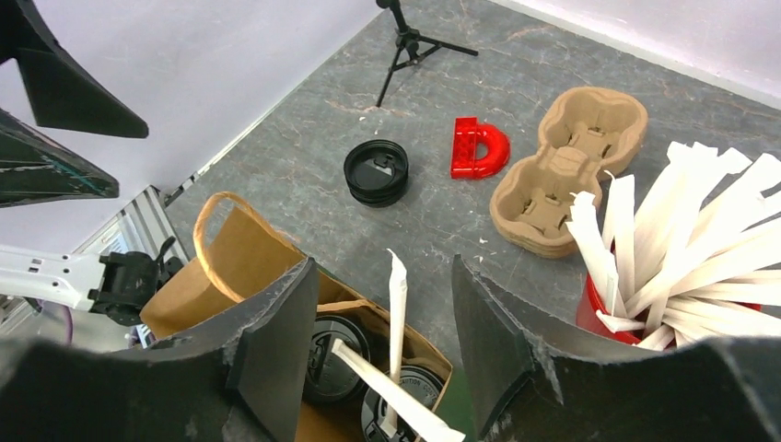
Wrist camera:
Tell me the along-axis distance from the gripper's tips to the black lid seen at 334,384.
1.6in
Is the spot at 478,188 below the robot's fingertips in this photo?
No
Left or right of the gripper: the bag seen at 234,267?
Left
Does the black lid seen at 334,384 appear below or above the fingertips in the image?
Below
